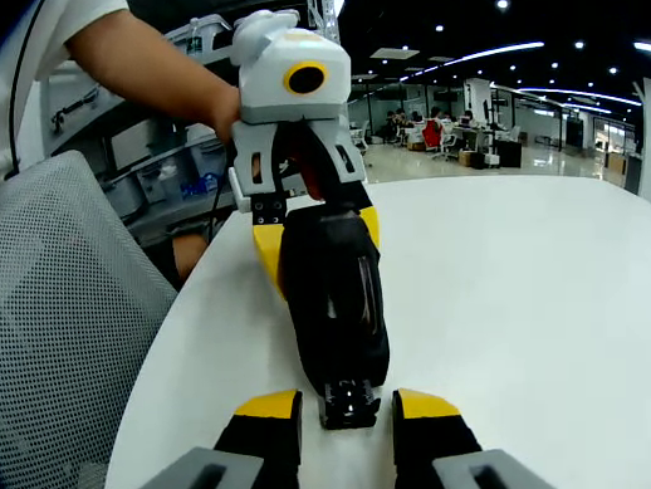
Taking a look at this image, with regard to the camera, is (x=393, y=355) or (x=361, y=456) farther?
(x=393, y=355)

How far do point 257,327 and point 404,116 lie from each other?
6356 mm

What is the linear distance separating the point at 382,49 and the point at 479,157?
291.3 cm

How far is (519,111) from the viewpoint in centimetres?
436.3

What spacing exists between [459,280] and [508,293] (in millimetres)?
45

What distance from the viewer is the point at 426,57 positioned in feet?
14.642

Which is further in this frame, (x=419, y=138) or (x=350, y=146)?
(x=419, y=138)

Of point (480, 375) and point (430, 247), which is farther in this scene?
point (430, 247)

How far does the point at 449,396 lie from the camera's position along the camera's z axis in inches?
4.43

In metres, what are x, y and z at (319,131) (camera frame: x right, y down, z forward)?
(-0.006, -0.088, 0.194)

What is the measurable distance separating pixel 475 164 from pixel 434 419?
15.417 ft

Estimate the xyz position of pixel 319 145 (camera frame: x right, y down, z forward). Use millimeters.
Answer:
(-5, -75, 190)

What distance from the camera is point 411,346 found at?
0.496ft

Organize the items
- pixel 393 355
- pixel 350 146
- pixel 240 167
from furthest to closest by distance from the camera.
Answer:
pixel 350 146
pixel 240 167
pixel 393 355

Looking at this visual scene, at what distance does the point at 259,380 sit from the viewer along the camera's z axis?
14.5 centimetres

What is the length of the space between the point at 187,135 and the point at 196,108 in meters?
1.390

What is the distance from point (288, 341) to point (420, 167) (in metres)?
4.188

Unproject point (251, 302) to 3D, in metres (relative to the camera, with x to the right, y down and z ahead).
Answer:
(-0.065, 0.049, 0.221)

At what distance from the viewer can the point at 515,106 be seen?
14.369 feet

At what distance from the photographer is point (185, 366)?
0.159 m

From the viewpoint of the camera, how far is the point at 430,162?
4190mm

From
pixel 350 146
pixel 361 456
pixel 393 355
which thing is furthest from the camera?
pixel 350 146

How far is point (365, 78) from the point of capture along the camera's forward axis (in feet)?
17.363
